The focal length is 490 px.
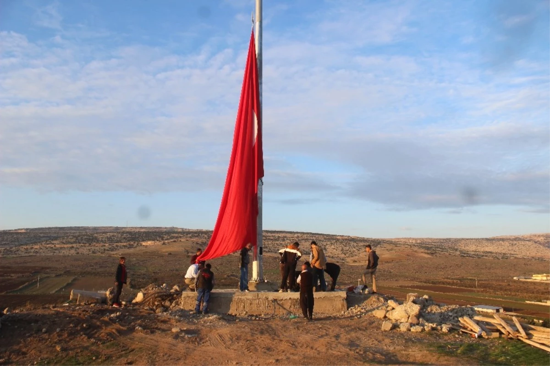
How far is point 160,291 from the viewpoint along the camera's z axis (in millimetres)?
13750

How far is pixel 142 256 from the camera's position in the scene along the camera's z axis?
5241cm

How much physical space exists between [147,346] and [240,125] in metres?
7.16

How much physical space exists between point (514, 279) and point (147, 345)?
3689 centimetres

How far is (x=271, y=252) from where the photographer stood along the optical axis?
64.5m

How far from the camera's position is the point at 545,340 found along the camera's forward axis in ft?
31.8

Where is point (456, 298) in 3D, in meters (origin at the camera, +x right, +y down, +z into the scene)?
(9.02, 5.77, 24.28)

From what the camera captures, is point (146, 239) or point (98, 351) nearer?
point (98, 351)

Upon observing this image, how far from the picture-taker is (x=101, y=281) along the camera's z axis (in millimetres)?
30078

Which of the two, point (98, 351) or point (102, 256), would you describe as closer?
point (98, 351)

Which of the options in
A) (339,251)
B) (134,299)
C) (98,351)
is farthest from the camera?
(339,251)

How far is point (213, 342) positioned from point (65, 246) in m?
65.2

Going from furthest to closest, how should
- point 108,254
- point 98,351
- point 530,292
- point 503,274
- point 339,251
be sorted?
point 339,251 → point 108,254 → point 503,274 → point 530,292 → point 98,351

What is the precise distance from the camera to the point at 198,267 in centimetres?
1297

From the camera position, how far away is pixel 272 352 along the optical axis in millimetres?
8422

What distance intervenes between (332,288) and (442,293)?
16228mm

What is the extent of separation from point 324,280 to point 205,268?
3.37 m

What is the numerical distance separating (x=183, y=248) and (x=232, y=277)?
28191mm

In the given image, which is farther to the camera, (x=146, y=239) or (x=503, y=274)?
(x=146, y=239)

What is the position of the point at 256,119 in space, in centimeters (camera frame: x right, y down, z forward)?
(-54, -184, 1416)

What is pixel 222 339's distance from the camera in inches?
364

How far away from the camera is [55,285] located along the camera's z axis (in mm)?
28922

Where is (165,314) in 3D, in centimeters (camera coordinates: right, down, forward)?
(-252, 303, 1121)
